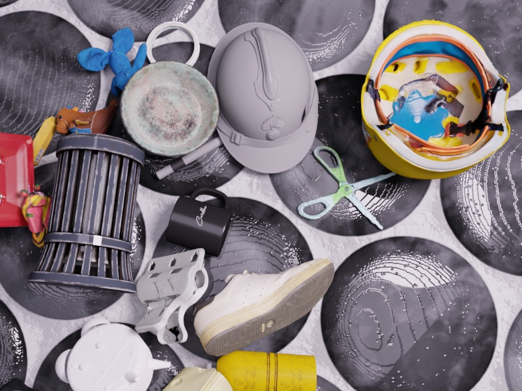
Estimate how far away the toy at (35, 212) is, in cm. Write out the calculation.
Edge pixels: (35, 185), (38, 247)
True size parallel to the image plane ≈ 10.1 cm
Apparent size = √((38 − 35)² + (247 − 185)²) = 62 px
Focal length ≈ 580 px
Distance = focal length × true size ÷ apparent size = 580 × 10.1 ÷ 62 = 94.5 cm
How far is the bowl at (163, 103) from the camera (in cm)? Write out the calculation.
Edge pixels: (120, 108), (218, 108)
True size parallel to the image plane ≈ 15.9 cm
Apparent size = 218 − 120 = 98 px
Distance = focal length × true size ÷ apparent size = 580 × 15.9 ÷ 98 = 94.1 cm
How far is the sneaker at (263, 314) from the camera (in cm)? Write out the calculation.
Edge pixels: (195, 332), (332, 264)
True size parallel to the image plane ≈ 24.0 cm
Apparent size = √((332 − 195)² + (332 − 264)²) = 153 px
Distance = focal length × true size ÷ apparent size = 580 × 24.0 ÷ 153 = 91.0 cm
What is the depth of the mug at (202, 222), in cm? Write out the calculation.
Edge pixels: (210, 188), (189, 249)
True size parallel to the image plane ≈ 10.4 cm
Apparent size = √((210 − 189)² + (249 − 188)²) = 65 px
Distance = focal length × true size ÷ apparent size = 580 × 10.4 ÷ 65 = 92.8 cm
